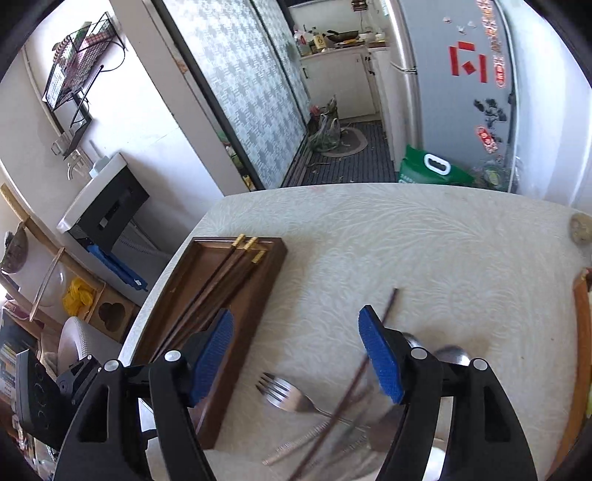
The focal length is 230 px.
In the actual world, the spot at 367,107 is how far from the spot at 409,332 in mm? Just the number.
2040

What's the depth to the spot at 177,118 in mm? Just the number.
515

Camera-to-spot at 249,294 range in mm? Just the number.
273

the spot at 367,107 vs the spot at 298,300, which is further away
spot at 367,107

